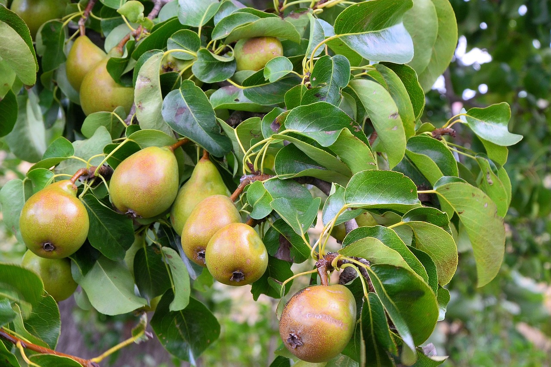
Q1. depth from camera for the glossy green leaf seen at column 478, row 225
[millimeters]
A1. 664

